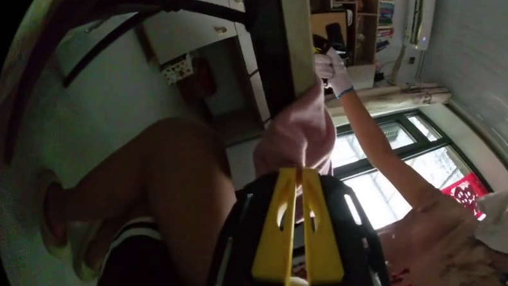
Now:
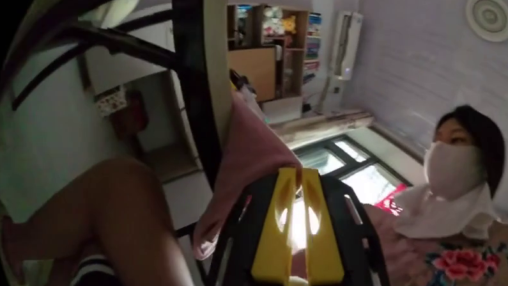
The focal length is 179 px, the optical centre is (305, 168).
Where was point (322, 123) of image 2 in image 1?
[395, 95]
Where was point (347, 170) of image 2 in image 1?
[417, 149]
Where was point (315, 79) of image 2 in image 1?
[390, 47]
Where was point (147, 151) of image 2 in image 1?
[215, 116]
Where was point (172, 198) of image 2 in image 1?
[234, 160]
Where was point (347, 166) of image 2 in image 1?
[417, 144]
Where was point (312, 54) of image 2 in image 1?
[385, 20]
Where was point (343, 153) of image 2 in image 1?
[414, 130]
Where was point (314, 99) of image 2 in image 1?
[388, 68]
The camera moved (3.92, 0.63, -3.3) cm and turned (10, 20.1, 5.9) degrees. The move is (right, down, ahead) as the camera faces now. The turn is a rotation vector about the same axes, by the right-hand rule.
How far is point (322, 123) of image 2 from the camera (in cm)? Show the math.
Same point in image 1: (395, 95)
Lens distortion: too large to triangulate
Estimated depth ≈ 181.0 cm
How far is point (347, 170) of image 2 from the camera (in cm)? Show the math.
Same point in image 1: (417, 149)
Lens distortion: too large to triangulate
Estimated depth ≈ 201.3 cm
